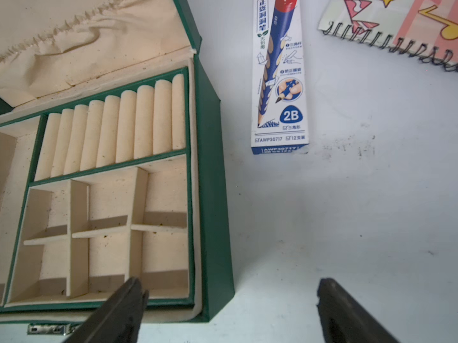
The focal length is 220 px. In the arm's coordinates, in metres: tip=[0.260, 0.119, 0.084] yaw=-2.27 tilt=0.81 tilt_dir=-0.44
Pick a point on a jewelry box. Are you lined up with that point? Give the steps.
Jewelry box: at (210, 176)
Where the gripper would land, going straight down: (254, 268)
Gap right in the picture: about -0.024 m
Gap up in the picture: about 0.061 m
Picture right, in the arm's axes = (cos(yaw), sin(yaw)) = (cos(-2.27), sin(-2.27)) = (-0.644, -0.765)
Picture up, in the arm's axes = (-sin(yaw), cos(yaw)) = (0.765, -0.644)
Move = gap right * picture right + gap up * picture up = -0.024 * (-0.644, -0.765) + 0.061 * (0.765, -0.644) = (0.062, -0.021) m
New position = tip + move = (0.260, 0.119) + (0.062, -0.021) = (0.322, 0.098) m
Length of the move = sqrt(0.062^2 + (-0.021)^2) = 0.065 m
Lined up (within 0.02 m)? 0.065 >= 0.02, so no
